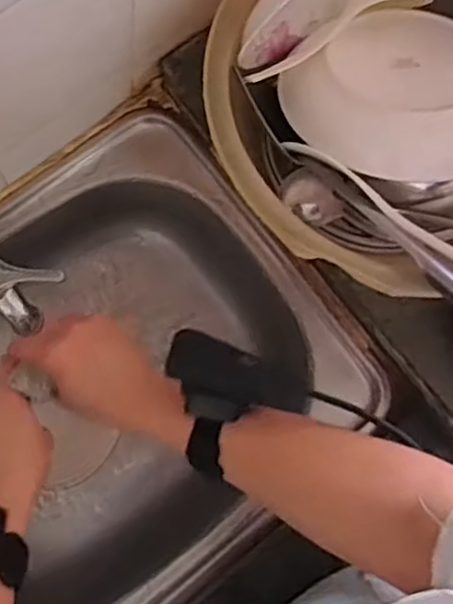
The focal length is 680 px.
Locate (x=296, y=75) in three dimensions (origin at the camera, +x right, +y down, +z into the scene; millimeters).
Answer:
(59, -190, 560)

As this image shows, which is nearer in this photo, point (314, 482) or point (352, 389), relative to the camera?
point (314, 482)

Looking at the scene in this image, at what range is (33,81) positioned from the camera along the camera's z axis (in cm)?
48.8

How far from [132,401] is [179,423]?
36 mm

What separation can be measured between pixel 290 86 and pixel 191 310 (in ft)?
1.02

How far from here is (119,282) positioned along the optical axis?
789 millimetres

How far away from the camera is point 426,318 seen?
2.033 feet

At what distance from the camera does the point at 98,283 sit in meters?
0.78

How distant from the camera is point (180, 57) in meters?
0.61

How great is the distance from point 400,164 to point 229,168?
0.14 m

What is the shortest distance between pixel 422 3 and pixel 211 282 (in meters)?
0.36

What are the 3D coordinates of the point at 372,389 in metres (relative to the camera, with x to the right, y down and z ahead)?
(0.133, 0.078, 0.674)

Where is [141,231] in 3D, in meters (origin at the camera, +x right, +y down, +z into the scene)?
(-0.098, -0.082, 0.774)

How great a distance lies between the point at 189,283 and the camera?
0.79 metres

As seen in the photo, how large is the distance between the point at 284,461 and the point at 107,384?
135 millimetres

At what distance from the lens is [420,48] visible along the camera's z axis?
1.815 feet

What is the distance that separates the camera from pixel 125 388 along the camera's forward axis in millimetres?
491

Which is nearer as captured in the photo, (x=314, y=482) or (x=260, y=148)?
(x=314, y=482)

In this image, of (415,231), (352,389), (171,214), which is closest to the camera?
(415,231)

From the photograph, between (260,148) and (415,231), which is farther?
(260,148)

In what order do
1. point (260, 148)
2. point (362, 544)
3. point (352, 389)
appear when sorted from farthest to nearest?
point (352, 389), point (260, 148), point (362, 544)

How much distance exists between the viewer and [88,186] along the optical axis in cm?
64.7

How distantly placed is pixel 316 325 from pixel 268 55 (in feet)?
0.84
